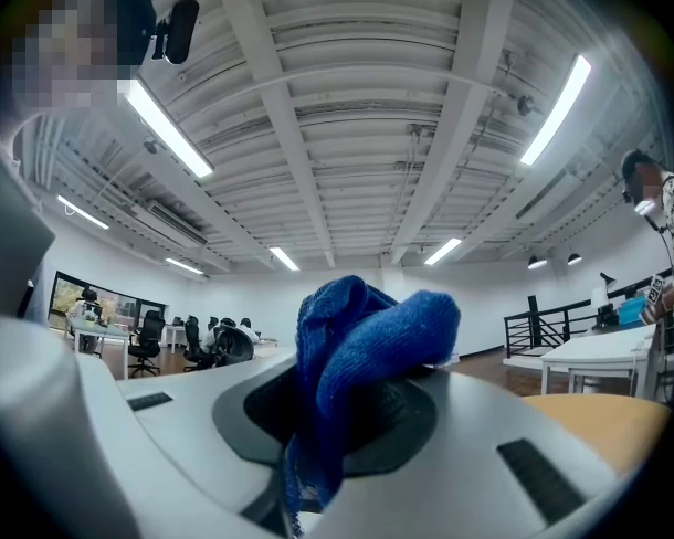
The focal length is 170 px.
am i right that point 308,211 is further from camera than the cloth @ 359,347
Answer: Yes
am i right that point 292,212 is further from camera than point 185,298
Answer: No
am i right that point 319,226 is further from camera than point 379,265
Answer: No
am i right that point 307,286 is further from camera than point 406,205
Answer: Yes
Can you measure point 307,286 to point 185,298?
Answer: 12.9 ft
